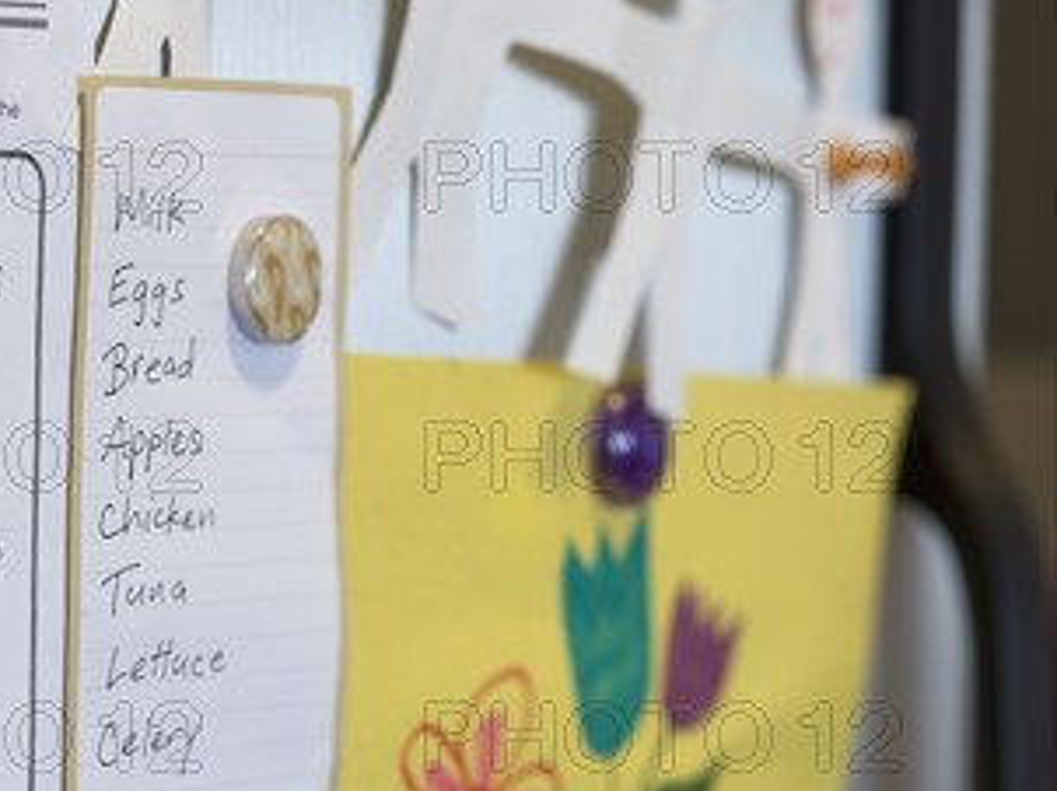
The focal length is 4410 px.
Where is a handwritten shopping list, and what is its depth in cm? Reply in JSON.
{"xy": [201, 467], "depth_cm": 86.2}
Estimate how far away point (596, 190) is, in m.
0.973
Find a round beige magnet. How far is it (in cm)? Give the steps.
Pixel: (274, 278)
Opposite edges: (274, 341), (278, 215)
Size in the image = √((278 - 274)² + (341 - 215)²) = 126 px
True size ≈ 2.5 cm
Distance from the camera = focal length · true size / size in the image = 4410 · 2.5 / 126 = 87.5 cm
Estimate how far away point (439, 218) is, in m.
0.911
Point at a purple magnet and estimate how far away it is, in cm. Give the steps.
Pixel: (628, 446)
Opposite edges: (624, 383), (628, 505)
Size in the image = √((628 - 624)² + (505 - 383)²) = 122 px
True size ≈ 2.7 cm
Distance from the camera = focal length · true size / size in the image = 4410 · 2.7 / 122 = 97.6 cm
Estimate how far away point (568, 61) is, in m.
0.958
